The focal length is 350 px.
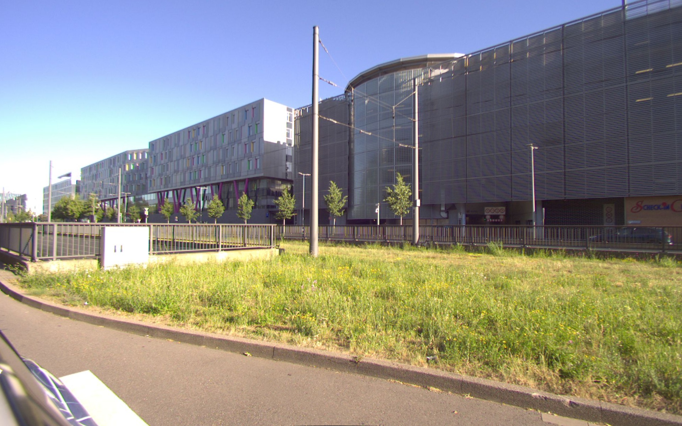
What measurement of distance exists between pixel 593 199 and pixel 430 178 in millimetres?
18359

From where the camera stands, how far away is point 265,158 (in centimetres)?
7563

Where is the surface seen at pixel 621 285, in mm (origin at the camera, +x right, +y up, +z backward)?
(6467, -1626, -8019)

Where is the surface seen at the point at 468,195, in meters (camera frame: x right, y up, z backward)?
(17.04, 2.00, -45.52)

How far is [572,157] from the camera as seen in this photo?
3778cm

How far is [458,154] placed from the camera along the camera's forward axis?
47161mm

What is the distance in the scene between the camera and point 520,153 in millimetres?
41337

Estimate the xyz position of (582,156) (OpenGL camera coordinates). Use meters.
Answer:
(25.94, 5.69, -37.25)

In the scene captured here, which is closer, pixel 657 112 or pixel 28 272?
pixel 28 272

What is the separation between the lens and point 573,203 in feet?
129

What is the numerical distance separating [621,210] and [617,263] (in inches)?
1309

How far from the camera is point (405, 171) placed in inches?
2004

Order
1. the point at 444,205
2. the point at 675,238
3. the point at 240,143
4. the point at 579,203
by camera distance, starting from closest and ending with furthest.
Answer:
1. the point at 675,238
2. the point at 579,203
3. the point at 444,205
4. the point at 240,143

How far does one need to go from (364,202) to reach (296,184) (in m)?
17.1

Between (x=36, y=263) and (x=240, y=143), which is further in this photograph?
(x=240, y=143)

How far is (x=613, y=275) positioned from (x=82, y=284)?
1280cm

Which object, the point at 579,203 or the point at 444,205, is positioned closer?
the point at 579,203

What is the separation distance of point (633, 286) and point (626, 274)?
119 inches

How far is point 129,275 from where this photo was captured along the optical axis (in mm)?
8983

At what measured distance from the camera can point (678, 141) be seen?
32448 mm

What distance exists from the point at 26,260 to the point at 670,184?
45.6m

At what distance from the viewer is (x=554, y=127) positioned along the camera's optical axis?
131ft

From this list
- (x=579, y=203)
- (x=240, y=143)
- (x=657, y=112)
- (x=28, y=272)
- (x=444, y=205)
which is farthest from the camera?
(x=240, y=143)
